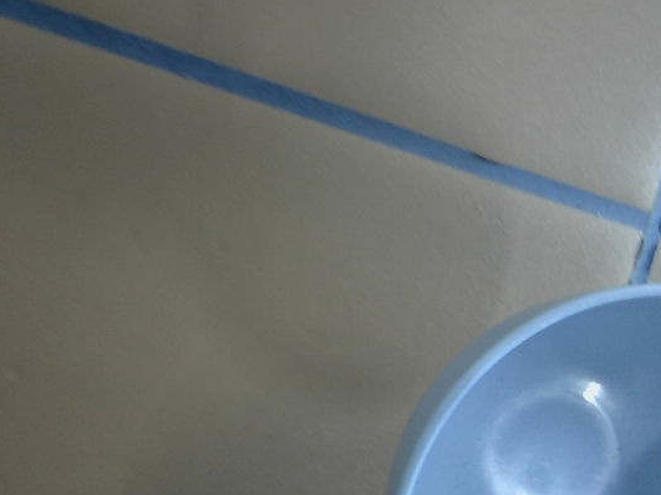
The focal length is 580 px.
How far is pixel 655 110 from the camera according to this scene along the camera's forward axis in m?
0.26

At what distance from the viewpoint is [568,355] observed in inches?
8.08

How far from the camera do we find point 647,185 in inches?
10.46

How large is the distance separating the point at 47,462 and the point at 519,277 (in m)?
0.20

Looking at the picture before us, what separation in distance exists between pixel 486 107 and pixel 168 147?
0.437ft

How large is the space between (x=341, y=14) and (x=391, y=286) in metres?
0.11

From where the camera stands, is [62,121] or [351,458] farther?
[351,458]

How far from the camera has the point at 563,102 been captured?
0.831ft

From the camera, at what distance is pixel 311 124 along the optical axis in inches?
9.16

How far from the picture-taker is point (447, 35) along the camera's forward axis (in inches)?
9.44

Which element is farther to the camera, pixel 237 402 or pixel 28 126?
pixel 237 402

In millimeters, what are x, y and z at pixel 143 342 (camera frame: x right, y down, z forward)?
(-72, 37, 227)

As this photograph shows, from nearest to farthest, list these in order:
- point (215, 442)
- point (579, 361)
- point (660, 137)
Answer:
1. point (579, 361)
2. point (215, 442)
3. point (660, 137)

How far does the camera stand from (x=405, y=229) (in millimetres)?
244

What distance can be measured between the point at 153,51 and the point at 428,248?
135mm

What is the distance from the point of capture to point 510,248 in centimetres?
25.5

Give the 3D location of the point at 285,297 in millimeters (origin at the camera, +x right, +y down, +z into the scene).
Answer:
(-18, 20, 237)

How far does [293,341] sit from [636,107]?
0.19 m

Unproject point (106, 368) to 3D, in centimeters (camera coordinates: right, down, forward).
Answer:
(-8.6, 4.6, 22.5)

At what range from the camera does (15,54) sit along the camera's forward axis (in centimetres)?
20.9

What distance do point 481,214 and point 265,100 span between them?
0.10 meters

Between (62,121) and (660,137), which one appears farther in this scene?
(660,137)

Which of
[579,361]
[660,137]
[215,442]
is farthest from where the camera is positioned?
[660,137]
